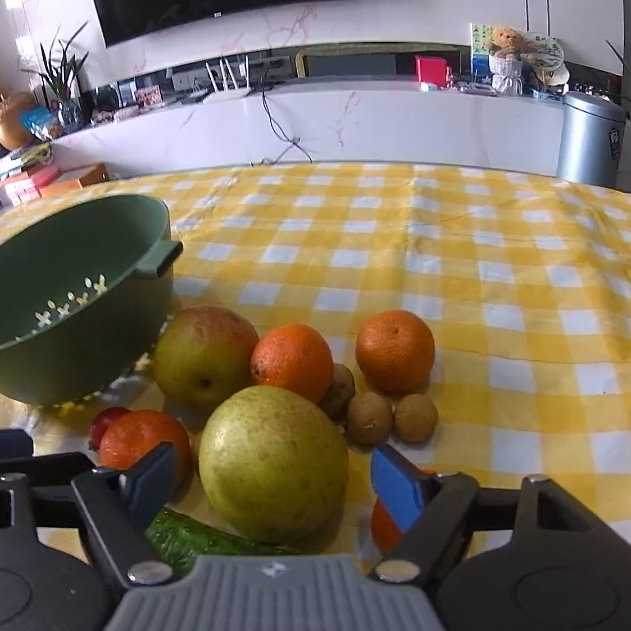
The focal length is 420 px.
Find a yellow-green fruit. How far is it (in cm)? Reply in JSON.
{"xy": [273, 458], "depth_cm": 15.7}
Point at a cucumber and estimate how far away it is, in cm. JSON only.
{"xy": [176, 536], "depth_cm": 16.1}
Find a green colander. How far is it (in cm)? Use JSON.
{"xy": [64, 300], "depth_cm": 36.3}
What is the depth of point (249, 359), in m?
0.226
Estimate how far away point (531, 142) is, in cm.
129.2
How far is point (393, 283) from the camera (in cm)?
31.6
